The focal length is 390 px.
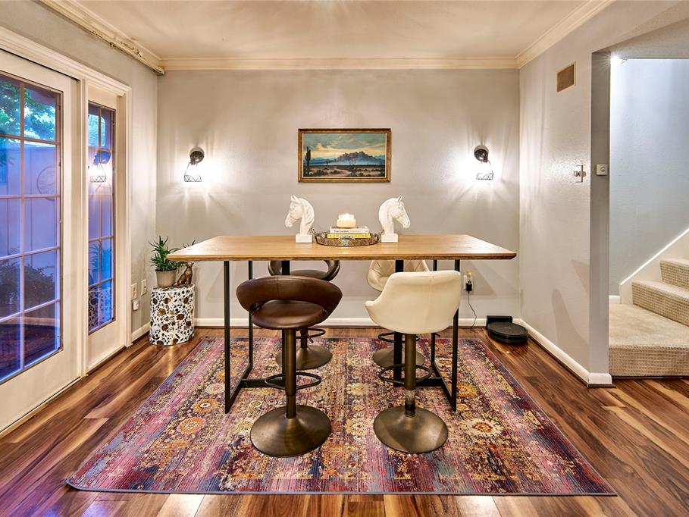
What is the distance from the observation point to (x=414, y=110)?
3827 millimetres

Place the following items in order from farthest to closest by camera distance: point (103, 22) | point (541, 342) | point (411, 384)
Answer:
point (541, 342)
point (103, 22)
point (411, 384)

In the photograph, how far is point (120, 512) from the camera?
61.3 inches

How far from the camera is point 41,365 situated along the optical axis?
2.40 metres

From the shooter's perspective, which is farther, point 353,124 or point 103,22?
point 353,124

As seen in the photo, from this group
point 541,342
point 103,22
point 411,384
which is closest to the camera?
point 411,384

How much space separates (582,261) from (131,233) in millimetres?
3609

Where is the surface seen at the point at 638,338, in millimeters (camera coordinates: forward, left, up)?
(2888, -2155, -587)

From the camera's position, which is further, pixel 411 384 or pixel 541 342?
pixel 541 342

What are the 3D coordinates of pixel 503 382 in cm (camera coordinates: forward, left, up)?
(274, -111, -87)

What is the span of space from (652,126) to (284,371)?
13.5ft

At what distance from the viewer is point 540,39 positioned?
129 inches

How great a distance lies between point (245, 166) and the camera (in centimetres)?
385

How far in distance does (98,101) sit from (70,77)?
1.24 feet

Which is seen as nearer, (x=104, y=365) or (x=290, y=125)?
(x=104, y=365)

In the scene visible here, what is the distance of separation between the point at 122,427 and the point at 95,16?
2.78m

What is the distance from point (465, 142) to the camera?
3.84 metres

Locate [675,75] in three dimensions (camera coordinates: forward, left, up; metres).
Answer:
(3.70, -3.10, 1.72)

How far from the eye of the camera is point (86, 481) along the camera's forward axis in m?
1.71

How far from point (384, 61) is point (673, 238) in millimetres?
3270

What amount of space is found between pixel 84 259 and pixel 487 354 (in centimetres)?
320

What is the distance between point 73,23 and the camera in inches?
103

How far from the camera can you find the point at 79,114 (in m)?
2.69
